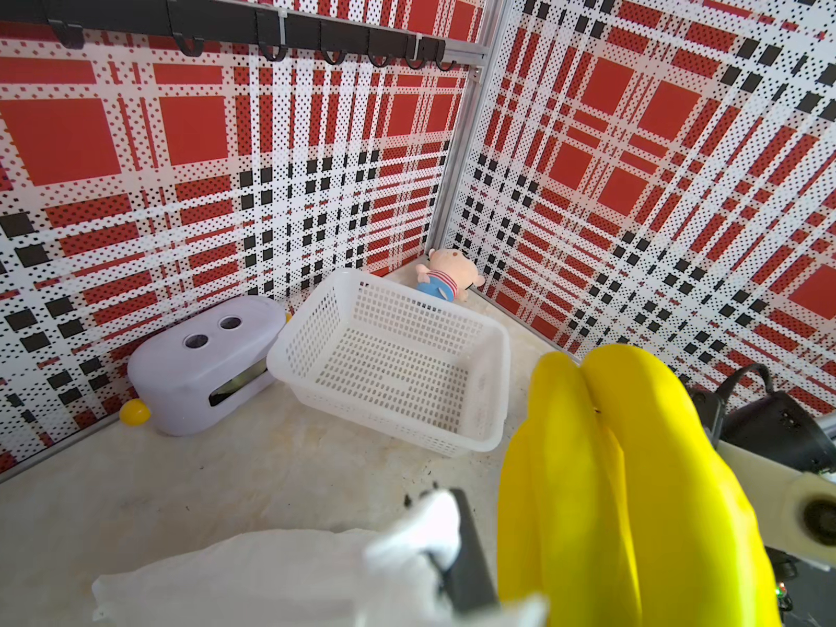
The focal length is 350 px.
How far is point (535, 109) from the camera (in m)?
0.73
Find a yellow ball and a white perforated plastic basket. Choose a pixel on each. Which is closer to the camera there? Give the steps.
Yellow ball: at (136, 414), depth ≈ 43.6 cm
White perforated plastic basket: at (383, 356), depth ≈ 67.8 cm
Compare the depths: 43.6 < 67.8
Closer: yellow ball
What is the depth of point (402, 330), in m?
0.71
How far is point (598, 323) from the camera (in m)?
0.83
